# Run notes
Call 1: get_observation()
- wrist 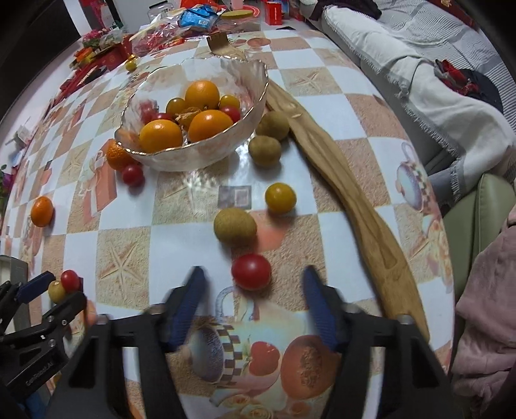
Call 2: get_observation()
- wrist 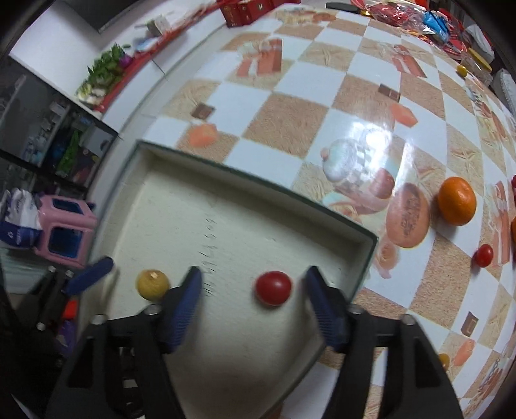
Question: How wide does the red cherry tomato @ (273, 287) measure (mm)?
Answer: about 24 millimetres

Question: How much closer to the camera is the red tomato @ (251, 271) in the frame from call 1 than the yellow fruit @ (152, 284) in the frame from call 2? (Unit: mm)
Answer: 23 millimetres

